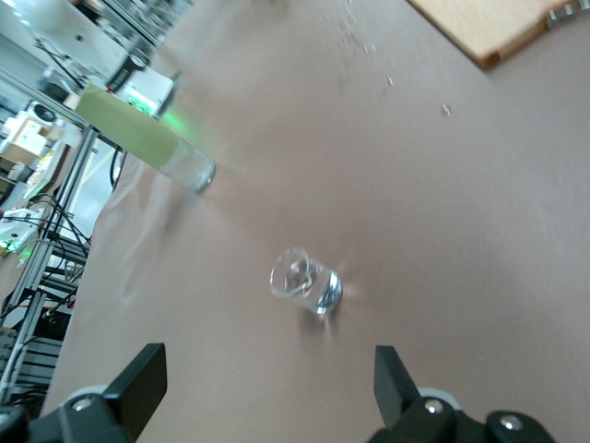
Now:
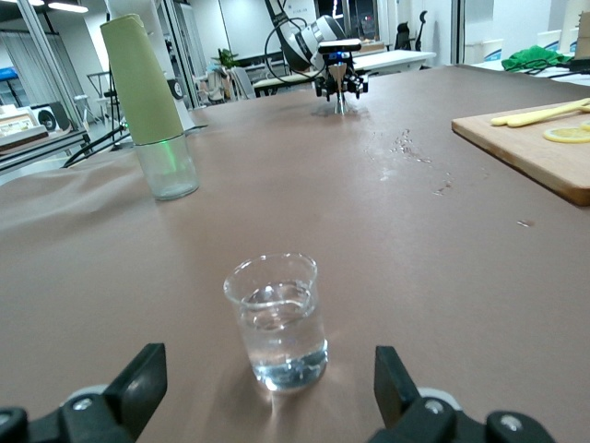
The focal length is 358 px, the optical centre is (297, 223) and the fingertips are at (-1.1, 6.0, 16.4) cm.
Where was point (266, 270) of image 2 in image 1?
[285, 265]
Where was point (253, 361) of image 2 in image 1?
[306, 306]
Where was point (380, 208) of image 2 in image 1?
[348, 134]
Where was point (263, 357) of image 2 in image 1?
[309, 303]
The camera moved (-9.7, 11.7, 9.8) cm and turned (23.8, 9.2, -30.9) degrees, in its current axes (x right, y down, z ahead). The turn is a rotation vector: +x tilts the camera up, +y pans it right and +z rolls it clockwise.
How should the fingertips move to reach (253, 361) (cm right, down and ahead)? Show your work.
Match in image 1: (306, 306)
Lens distortion: small
Corrected for the turn = (306, 306) rotated by (-23.8, -9.2, 30.9) degrees = (146, 460)
Disparity in x = 146 - 253 = -107 px
Pixels from centre = 146 - 297 = -151 px
Depth = (focal length * move right - pixels from centre * move ahead) / disparity = (358 * (-9.7) - (-151) * 9.8) / (-107) = (-3472.6 - (-1479.8)) / (-107) = -1992.8 / (-107) = 18.6 cm
Right of the camera = (x - centre x) * depth / focal length = (253 - 297) * 18.6 / 358 = -2.3 cm
Down from the camera = (y - centre y) * depth / focal length = (361 - 223) * 18.6 / 358 = 7.2 cm
Offset = (right, down, depth) - fingertips = (-2.3, 7.2, 18.6) - (-1.1, 6.0, 16.4) = (-1.2, 1.2, 2.2) cm
Would the fingertips close on that exact spot? no
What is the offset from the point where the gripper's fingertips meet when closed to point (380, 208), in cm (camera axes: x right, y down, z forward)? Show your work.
Match in image 1: (348, 134)
Lens distortion: small
Corrected for the turn = (348, 134) rotated by (-23.8, -9.2, 30.9) degrees = (290, 301)
Disparity in y = 301 - 208 = 93 px
Pixels from centre = 301 - 223 = 78 px
Depth = (focal length * move down - pixels from centre * move ahead) / disparity = (358 * 11.7 - 78 * 9.8) / 93 = (4188.6 - 764.4) / 93 = 3424.2 / 93 = 36.8 cm
Right of the camera = (x - centre x) * depth / focal length = (380 - 297) * 36.8 / 358 = 8.5 cm
Down from the camera = (y - centre y) * depth / focal length = (208 - 223) * 36.8 / 358 = -1.5 cm
Offset = (right, down, depth) - fingertips = (8.5, -1.5, 36.8) - (-1.1, 6.0, 16.4) = (9.6, -7.5, 20.4) cm
Would the fingertips close on that exact spot? no
